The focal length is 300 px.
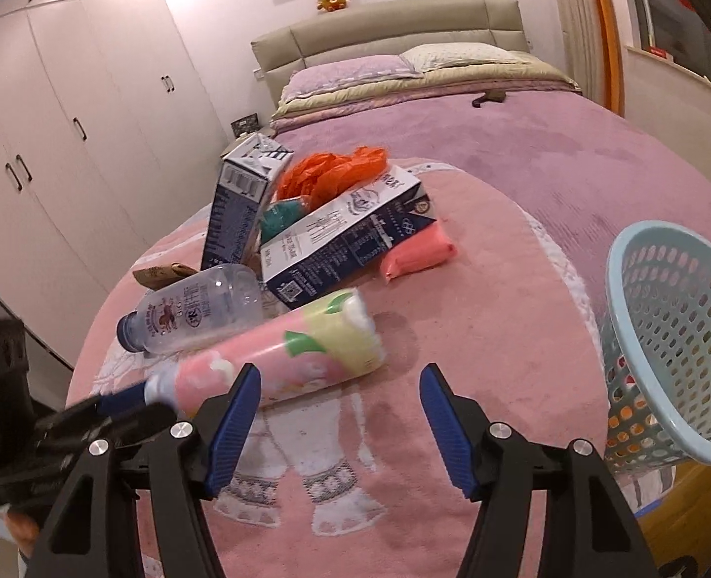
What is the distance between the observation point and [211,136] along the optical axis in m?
1.878

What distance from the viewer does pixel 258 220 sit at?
0.730 feet

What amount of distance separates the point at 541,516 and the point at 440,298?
15.9 centimetres

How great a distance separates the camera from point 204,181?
1761mm

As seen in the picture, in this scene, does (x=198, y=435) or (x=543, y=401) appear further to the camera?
(x=543, y=401)

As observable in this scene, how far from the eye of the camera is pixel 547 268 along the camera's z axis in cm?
19.9

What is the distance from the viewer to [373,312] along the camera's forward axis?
0.219 m

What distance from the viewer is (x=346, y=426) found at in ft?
0.550

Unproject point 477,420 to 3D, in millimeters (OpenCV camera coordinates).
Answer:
(36, 38, 79)

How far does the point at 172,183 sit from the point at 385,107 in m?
1.221

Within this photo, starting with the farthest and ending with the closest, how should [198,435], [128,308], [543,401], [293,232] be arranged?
[128,308] > [293,232] > [543,401] > [198,435]

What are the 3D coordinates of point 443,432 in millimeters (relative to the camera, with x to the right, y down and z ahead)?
(28, 45, 87)

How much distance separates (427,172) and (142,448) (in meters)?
0.337

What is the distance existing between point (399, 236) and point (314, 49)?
204.2 centimetres

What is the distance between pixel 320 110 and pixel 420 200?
4.622ft

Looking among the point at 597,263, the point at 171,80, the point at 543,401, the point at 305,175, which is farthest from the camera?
the point at 171,80

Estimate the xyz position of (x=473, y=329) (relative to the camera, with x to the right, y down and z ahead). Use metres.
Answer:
(0.077, 0.026, 0.187)

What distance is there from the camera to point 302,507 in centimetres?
13.8

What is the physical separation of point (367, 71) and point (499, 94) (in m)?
0.675

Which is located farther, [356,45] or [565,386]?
[356,45]

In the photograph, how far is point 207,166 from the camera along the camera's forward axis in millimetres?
1809

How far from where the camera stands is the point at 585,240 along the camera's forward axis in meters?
0.444

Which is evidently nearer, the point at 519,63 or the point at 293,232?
the point at 293,232
